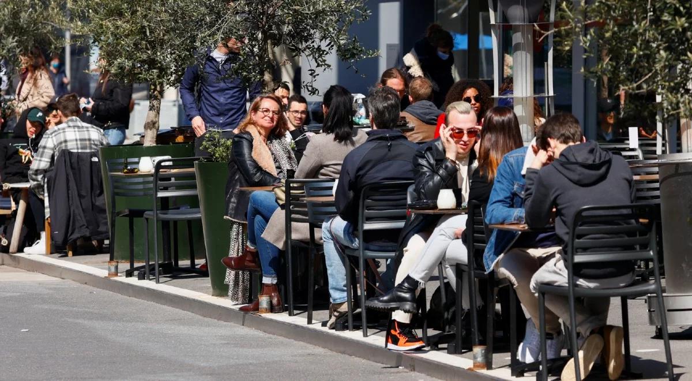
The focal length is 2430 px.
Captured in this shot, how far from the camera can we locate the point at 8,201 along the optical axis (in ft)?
89.3

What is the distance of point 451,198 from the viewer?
554 inches

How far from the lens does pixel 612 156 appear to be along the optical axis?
12319mm

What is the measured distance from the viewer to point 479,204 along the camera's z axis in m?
13.3

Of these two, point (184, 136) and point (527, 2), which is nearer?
point (527, 2)

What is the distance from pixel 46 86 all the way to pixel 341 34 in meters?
13.8

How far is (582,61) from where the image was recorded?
92.3 ft

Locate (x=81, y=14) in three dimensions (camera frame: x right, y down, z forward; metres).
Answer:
(-2.83, -1.87, 25.90)

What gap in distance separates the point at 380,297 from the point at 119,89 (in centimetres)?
1391

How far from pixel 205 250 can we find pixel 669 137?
5.07 metres

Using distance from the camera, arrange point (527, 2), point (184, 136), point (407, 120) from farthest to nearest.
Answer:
point (184, 136), point (407, 120), point (527, 2)

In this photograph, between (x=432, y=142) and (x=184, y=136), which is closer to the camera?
(x=432, y=142)

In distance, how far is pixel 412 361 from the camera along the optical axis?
46.4ft

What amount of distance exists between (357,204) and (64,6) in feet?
67.8

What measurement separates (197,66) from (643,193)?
5.36 metres

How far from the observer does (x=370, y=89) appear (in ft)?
64.6

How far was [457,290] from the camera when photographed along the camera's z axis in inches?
544

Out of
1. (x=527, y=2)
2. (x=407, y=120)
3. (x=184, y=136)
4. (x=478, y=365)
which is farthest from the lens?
(x=184, y=136)

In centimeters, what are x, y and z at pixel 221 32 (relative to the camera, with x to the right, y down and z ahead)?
(-101, -128, 1958)

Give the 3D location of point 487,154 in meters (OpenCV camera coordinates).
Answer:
(0.80, -0.20, 13.79)

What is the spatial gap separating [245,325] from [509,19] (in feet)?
9.97

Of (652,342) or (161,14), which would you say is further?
(161,14)

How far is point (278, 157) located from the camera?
1860cm
